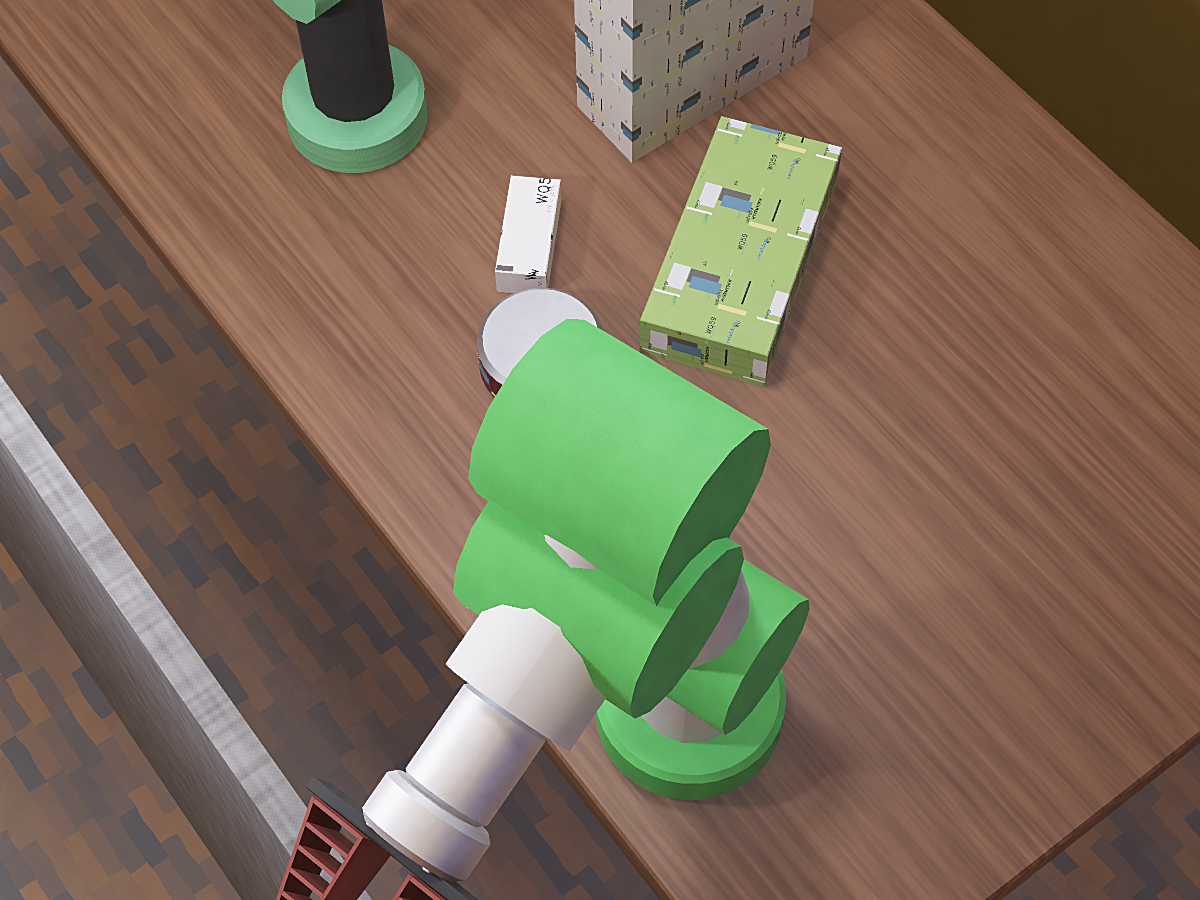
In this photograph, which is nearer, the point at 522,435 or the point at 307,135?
the point at 522,435

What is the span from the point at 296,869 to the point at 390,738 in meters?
1.07

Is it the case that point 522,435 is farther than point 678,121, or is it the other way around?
point 678,121

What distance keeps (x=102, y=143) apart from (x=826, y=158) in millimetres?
524

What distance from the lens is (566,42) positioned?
152.4 cm

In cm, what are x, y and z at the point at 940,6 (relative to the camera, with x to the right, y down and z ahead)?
(34.3, -44.7, 204.9)

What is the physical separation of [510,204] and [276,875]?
0.49m

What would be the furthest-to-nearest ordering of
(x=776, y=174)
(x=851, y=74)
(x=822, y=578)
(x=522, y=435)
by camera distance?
1. (x=851, y=74)
2. (x=776, y=174)
3. (x=822, y=578)
4. (x=522, y=435)

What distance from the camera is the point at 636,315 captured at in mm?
1401

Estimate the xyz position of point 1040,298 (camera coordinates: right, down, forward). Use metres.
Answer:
(0.304, -0.105, 1.404)

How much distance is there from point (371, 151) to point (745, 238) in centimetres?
27.6

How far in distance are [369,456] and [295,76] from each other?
30.5 cm

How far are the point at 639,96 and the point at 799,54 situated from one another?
0.530 feet

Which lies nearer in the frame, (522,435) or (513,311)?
(522,435)

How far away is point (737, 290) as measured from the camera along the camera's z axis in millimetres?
1361

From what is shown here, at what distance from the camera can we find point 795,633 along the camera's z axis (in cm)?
114.5

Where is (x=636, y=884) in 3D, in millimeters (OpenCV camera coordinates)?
(34, 401, 1879)

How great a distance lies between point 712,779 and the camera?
1197 millimetres

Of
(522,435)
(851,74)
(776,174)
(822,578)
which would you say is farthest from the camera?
(851,74)

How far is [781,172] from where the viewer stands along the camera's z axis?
1410mm

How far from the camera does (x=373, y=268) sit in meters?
1.42

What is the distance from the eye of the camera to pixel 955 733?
1245mm

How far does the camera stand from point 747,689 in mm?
1111
